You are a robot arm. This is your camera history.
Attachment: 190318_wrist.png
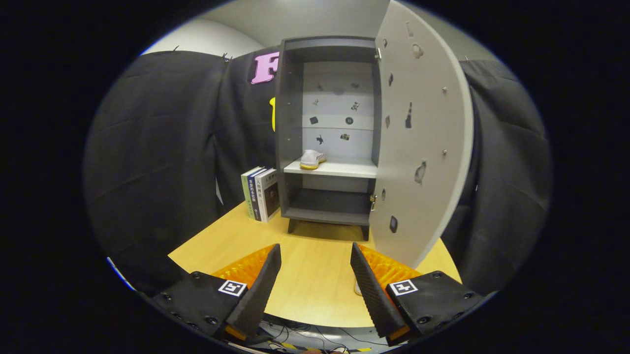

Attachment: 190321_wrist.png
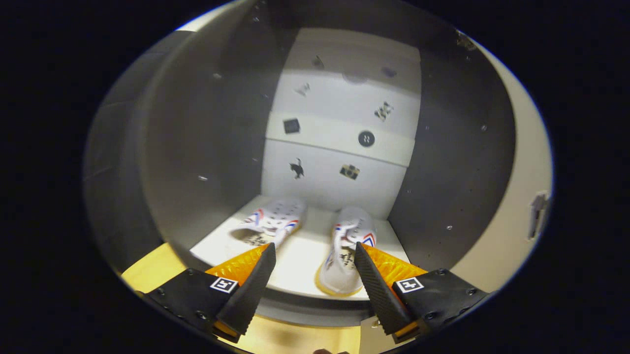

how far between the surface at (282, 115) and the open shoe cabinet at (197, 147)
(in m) 0.236
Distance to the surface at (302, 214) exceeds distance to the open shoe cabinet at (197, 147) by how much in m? 0.144
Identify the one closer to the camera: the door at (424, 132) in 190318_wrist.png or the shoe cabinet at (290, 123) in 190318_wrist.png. door
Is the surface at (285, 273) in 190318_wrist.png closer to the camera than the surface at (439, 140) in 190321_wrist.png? No.
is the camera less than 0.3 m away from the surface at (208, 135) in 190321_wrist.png Yes.
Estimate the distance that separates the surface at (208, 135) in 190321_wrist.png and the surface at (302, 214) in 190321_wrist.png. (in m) 0.222
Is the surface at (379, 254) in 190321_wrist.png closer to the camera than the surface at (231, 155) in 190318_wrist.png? Yes.
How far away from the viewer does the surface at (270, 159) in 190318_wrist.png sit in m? 0.916
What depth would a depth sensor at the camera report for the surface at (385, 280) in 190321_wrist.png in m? 0.078
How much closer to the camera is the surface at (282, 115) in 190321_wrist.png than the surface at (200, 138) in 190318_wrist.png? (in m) 0.425
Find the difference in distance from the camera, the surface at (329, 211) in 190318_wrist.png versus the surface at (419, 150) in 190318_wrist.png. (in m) 0.393
